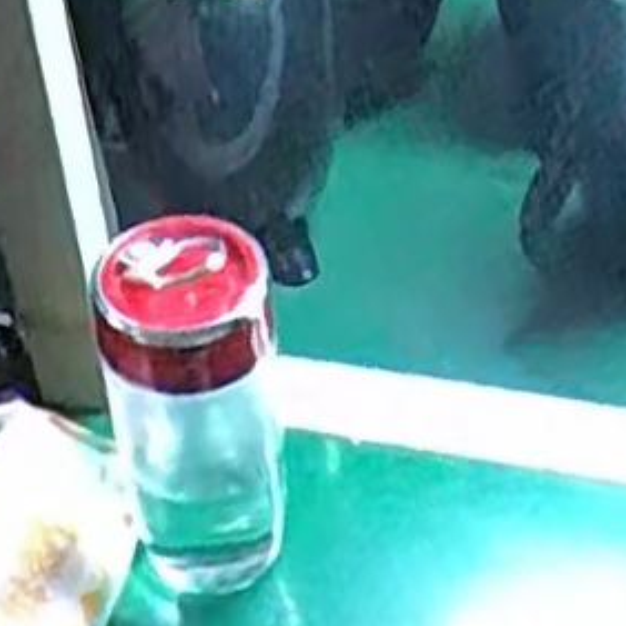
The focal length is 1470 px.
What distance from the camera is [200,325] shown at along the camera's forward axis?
542 mm

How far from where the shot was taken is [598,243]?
30.47 inches

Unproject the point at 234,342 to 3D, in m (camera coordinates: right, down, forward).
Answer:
(-0.029, 0.011, 0.549)

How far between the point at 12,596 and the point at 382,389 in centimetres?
24.2

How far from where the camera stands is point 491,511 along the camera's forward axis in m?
0.696

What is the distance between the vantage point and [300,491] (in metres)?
0.689

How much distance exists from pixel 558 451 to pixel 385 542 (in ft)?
0.416

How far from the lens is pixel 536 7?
781 millimetres

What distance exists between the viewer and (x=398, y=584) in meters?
0.677

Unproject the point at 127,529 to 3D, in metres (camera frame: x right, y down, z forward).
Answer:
(-0.083, 0.097, 0.657)

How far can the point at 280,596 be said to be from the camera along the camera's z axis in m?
0.664

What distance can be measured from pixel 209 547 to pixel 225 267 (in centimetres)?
15.3

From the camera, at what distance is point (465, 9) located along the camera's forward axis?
2.874 feet

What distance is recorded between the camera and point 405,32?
0.870 metres

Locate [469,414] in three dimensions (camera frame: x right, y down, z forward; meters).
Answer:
(0.080, 0.052, 0.763)

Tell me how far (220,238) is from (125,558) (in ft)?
0.582
